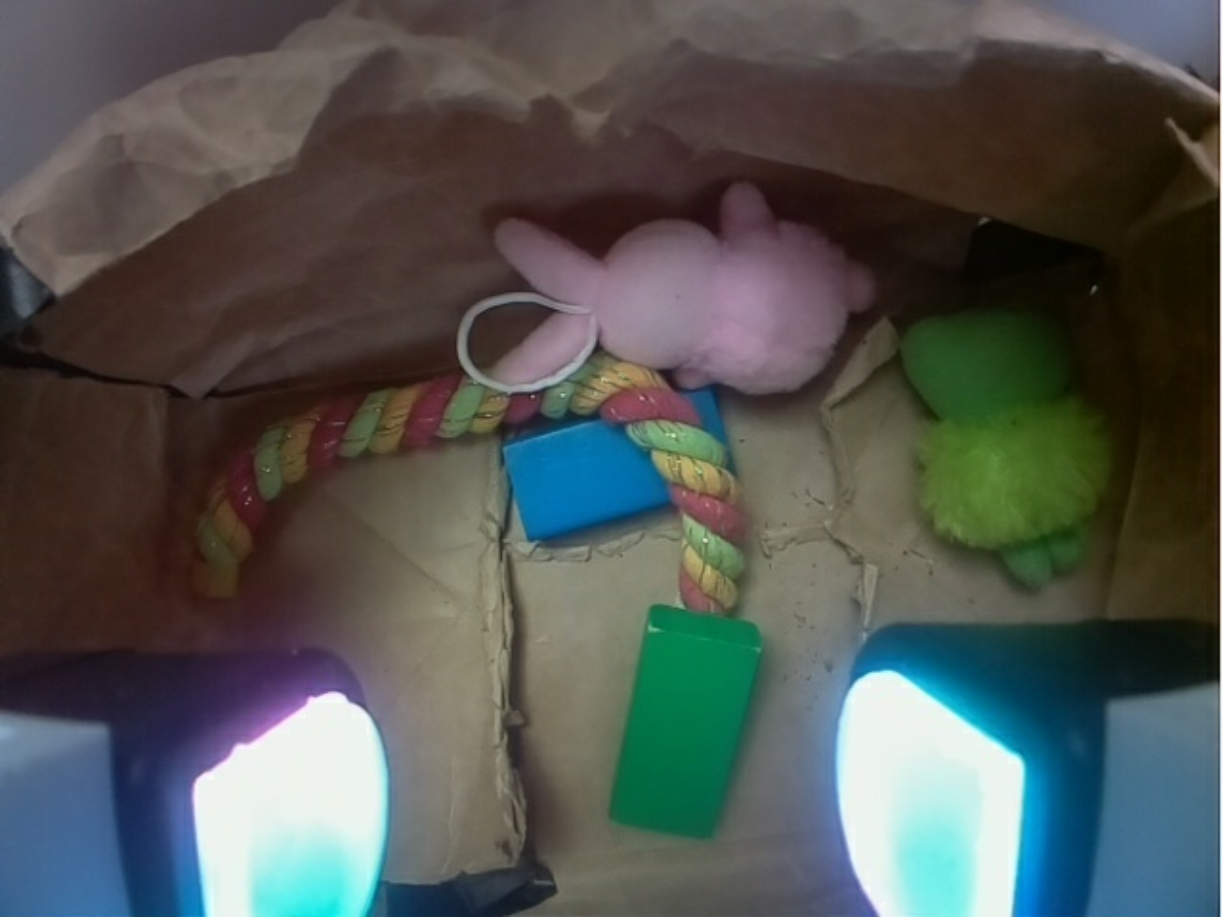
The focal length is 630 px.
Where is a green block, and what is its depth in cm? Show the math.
Pixel: (697, 667)
Edges: (665, 832), (708, 616)
Size in pixels = sqrt((708 - 665)^2 + (832 - 616)^2) = 220 px
Actual size: about 6.1 cm
Depth = focal length * actual size / size in pixels = 630 * 6.1 / 220 = 17.5 cm
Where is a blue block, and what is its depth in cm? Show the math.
Pixel: (579, 476)
Edges: (570, 421), (599, 522)
Size in pixels = sqrt((599 - 570)^2 + (522 - 421)^2) = 105 px
Actual size: about 2.9 cm
Depth = focal length * actual size / size in pixels = 630 * 2.9 / 105 = 17.4 cm
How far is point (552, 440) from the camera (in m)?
0.174
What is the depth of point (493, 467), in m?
0.190
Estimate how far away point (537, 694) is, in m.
0.185
